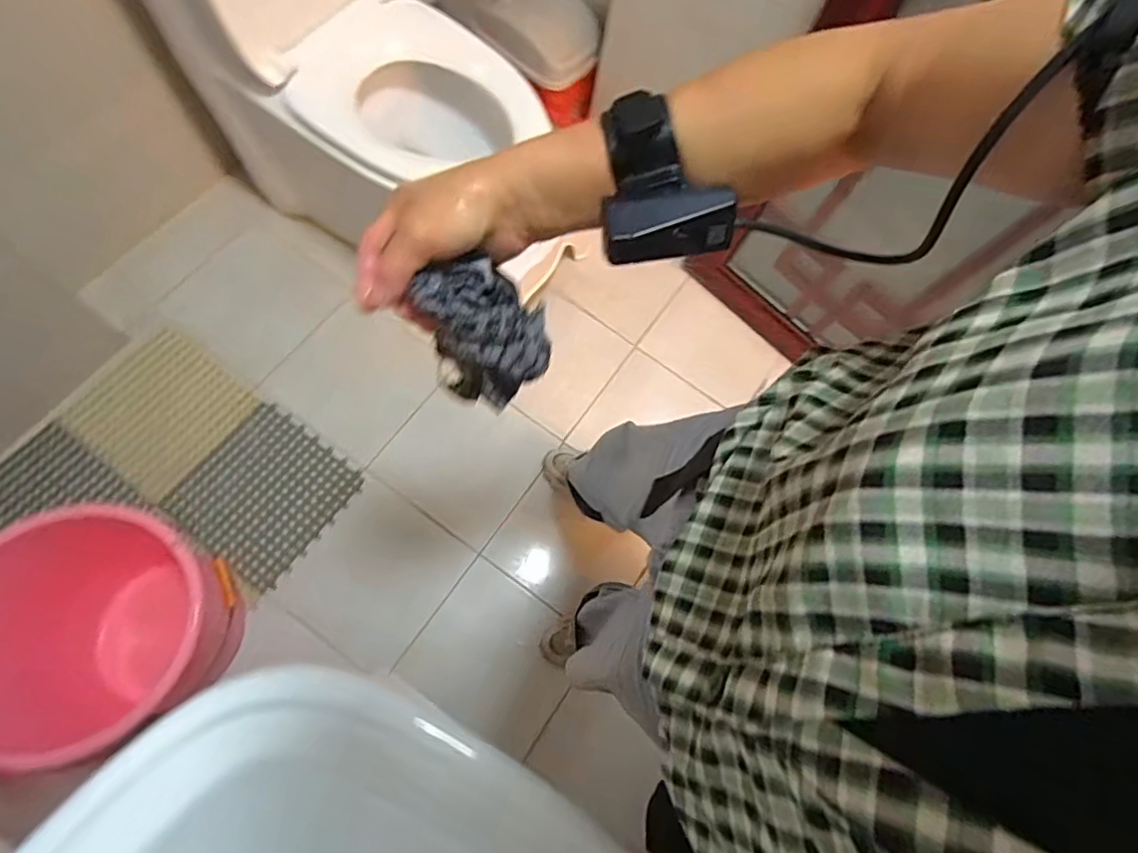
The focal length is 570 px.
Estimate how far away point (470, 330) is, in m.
0.344
